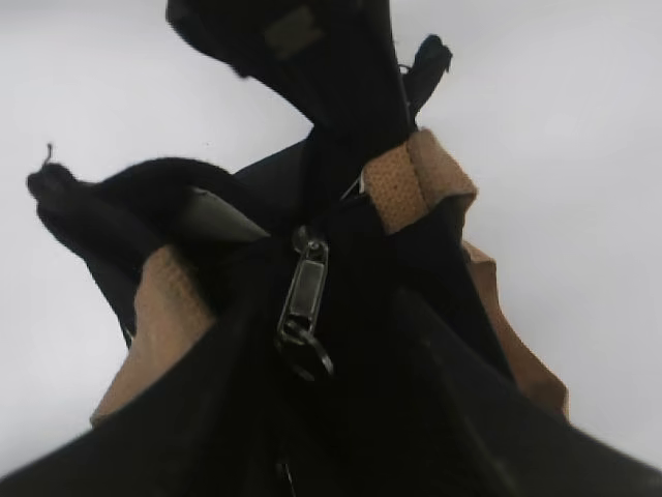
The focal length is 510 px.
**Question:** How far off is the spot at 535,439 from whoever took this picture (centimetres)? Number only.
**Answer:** 6.6

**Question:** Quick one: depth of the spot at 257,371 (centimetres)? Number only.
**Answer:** 11.1

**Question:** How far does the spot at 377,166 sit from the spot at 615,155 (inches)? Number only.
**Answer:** 10.6

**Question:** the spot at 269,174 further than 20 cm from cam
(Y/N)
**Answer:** Y

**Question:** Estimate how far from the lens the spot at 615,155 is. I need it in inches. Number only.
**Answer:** 13.5

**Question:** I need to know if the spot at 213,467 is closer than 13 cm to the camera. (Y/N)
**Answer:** Y

